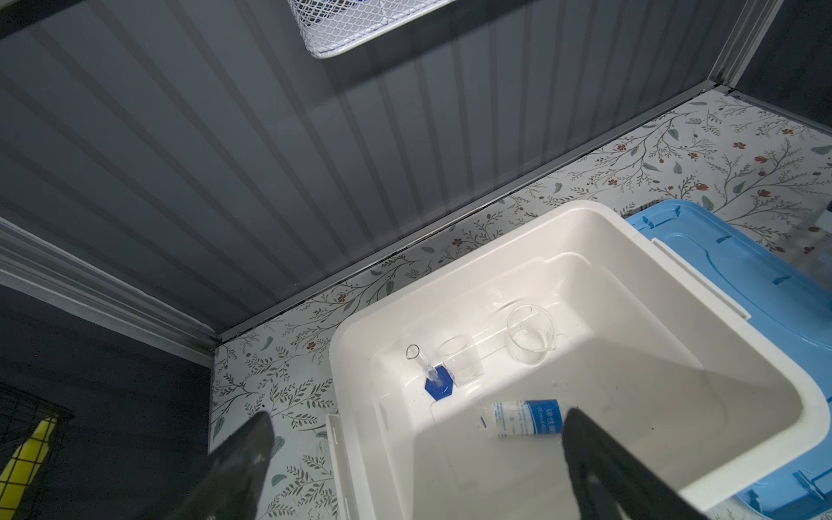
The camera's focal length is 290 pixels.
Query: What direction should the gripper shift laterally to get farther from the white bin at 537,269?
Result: left
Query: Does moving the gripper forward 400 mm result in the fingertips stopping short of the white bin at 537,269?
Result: no
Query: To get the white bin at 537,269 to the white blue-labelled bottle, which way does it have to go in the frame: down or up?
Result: down
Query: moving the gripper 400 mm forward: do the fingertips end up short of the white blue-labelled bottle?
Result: no
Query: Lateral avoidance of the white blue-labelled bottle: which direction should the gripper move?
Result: left
